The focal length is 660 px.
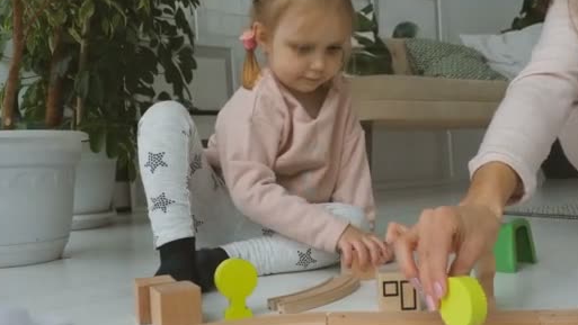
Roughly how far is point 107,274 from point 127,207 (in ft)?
3.86

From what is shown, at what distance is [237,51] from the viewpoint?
235 centimetres

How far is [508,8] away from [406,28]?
0.78 meters

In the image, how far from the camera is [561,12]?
85 cm

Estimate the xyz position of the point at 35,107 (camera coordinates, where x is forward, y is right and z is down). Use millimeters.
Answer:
(1700, -653, -142)

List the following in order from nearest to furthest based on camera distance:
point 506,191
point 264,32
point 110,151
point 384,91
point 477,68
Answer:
point 506,191 < point 264,32 < point 110,151 < point 384,91 < point 477,68

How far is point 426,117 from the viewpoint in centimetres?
208

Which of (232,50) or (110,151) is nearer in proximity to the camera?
(110,151)

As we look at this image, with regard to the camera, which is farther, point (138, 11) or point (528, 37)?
point (528, 37)

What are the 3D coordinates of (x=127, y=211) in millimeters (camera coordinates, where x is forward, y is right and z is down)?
(2166, -528, 162)

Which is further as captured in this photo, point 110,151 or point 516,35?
point 516,35

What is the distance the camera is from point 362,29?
2.31m

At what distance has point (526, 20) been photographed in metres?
2.94

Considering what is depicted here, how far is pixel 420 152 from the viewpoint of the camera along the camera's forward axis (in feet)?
9.78

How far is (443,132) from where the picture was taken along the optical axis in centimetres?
306

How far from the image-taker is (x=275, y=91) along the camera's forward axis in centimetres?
103

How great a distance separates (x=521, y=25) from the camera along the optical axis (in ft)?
9.66

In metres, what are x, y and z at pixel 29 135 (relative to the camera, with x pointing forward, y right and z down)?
(1.11, -0.43, -0.05)

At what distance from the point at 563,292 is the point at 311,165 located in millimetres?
421

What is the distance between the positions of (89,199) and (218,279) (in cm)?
114

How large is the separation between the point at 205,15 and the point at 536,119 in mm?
1728

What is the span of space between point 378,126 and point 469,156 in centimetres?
92

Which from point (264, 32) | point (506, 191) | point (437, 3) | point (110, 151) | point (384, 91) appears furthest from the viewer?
point (437, 3)
